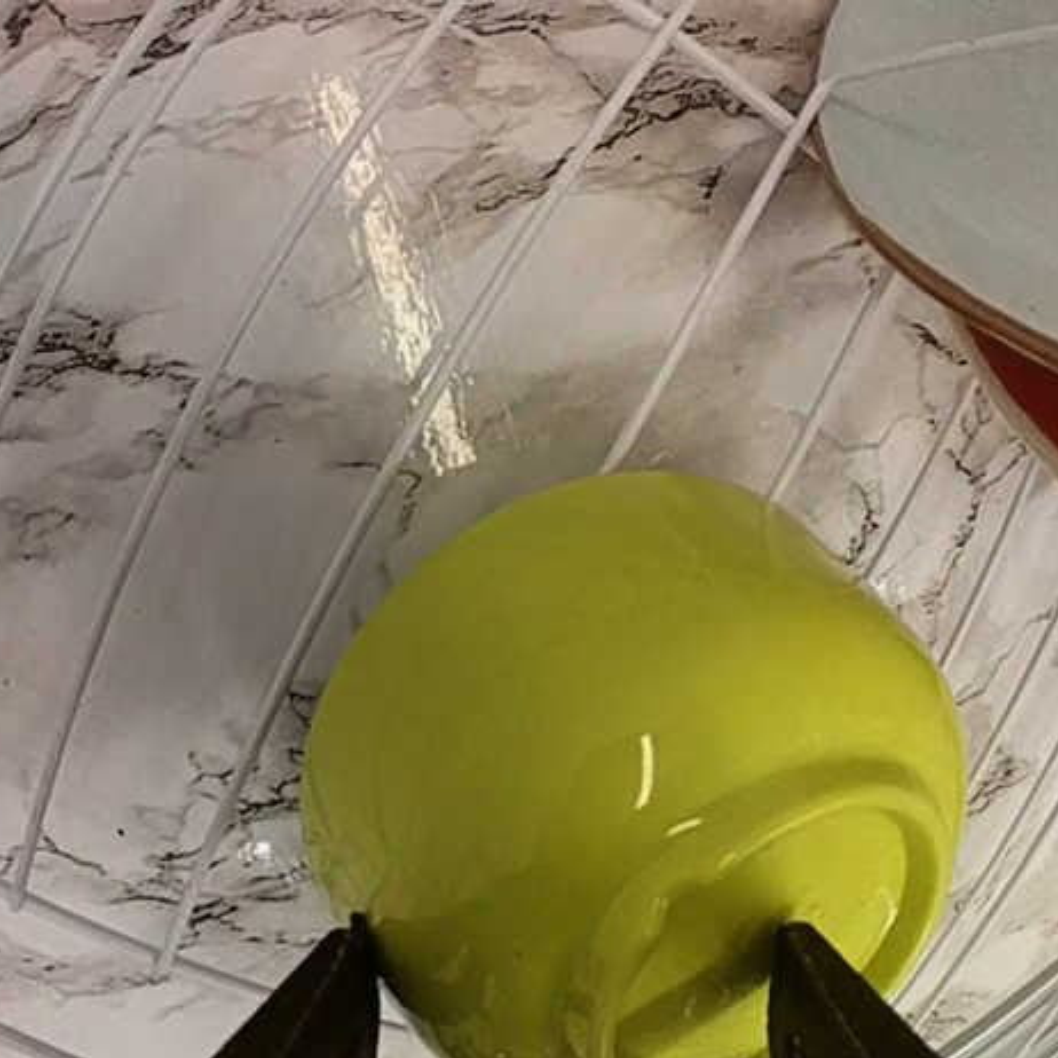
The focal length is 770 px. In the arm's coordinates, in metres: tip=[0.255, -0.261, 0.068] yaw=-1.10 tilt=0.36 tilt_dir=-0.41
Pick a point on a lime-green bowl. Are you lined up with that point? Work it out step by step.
Lime-green bowl: pixel (628, 738)
Spot straight below the gripper: (571, 967)
Offset right in the image ≈ 0.005 m
Offset up in the image ≈ 0.037 m
Image right, in the arm's axes = (cos(yaw), sin(yaw)) = (cos(-1.10), sin(-1.10)) = (0.454, -0.891)
Image up, in the arm's axes = (-sin(yaw), cos(yaw)) = (0.891, 0.454)
Move = offset right · image right + offset up · image up = 0.005 · (0.454, -0.891) + 0.037 · (0.891, 0.454) = (0.035, 0.012) m
New position = tip + move = (0.255, -0.261) + (0.035, 0.012) = (0.290, -0.249) m
Length of the move = √(0.035² + 0.012²) = 0.037 m
Lined up (within 0.02 m)? 0.037 ≥ 0.02, so no
